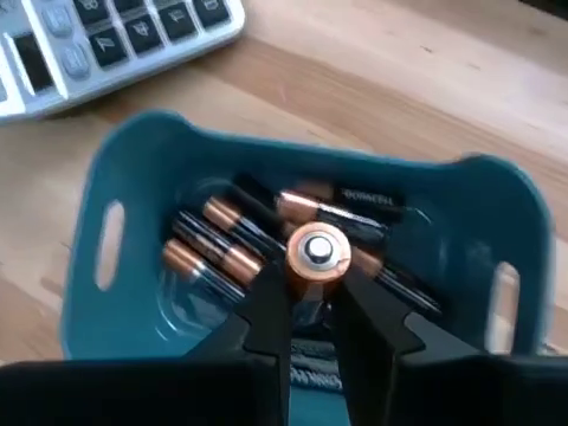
Which is closer: the point at (231, 322), the teal bin at (129, 178)?
Answer:
The nearer one is the point at (231, 322).
40 mm — is the point at (369, 399) closer than that to the camera? Return a boolean.
Answer:
false
What's the distance from my viewpoint to the point at (328, 144)? [mm]
Answer:
About 190 mm.
How far into the scene is the point at (502, 294), counting from the camera? [mm]
Answer:
Close to 178 mm.
camera to the point at (372, 383) distance pls
[mm]
Answer:
Its depth is about 71 mm.
does the point at (353, 174) exceed 90 mm in distance from the camera
Return a boolean.
Answer:
true
